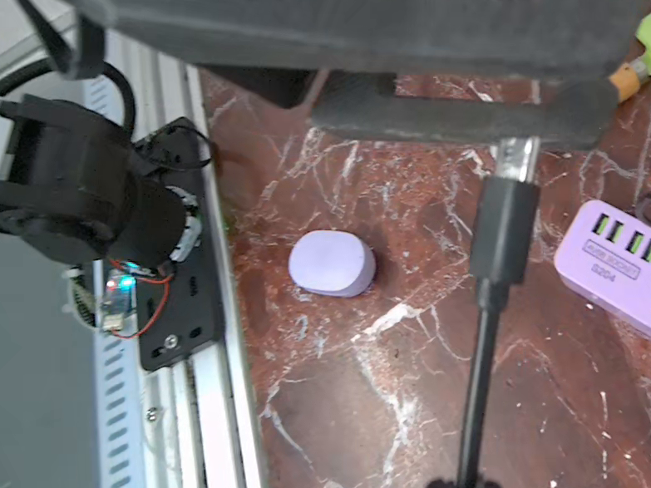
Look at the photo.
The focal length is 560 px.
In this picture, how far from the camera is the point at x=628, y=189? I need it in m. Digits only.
0.330
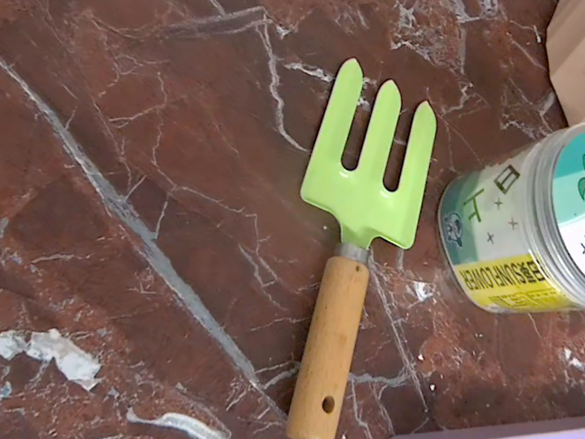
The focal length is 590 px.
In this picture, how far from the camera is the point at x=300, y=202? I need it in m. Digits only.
0.312
